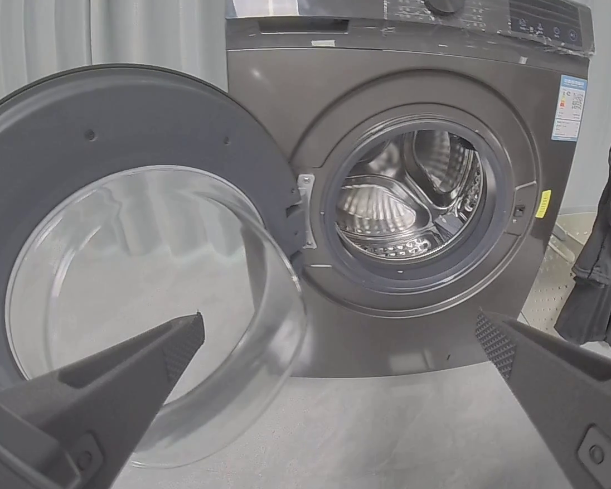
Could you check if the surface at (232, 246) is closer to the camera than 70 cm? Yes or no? yes
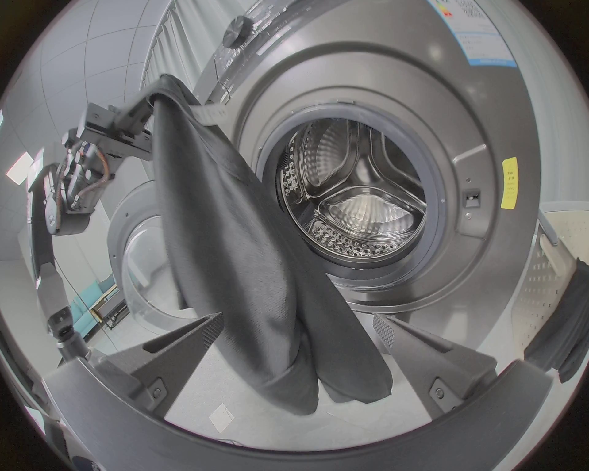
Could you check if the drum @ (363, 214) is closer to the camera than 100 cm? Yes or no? yes
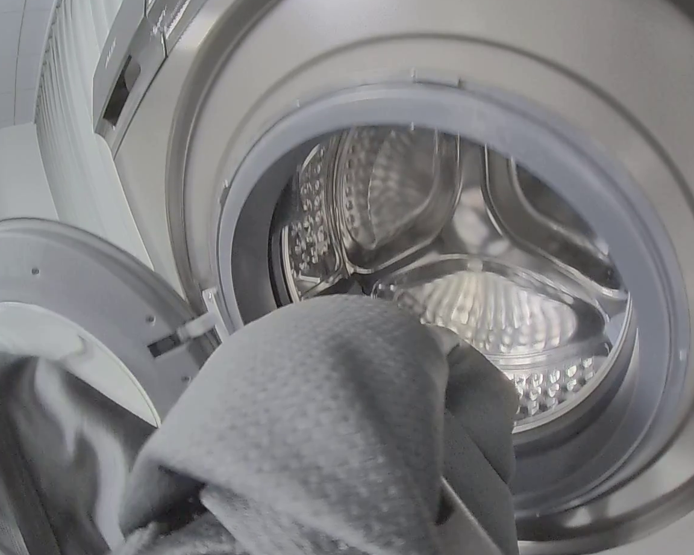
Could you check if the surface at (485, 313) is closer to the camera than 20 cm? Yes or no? no
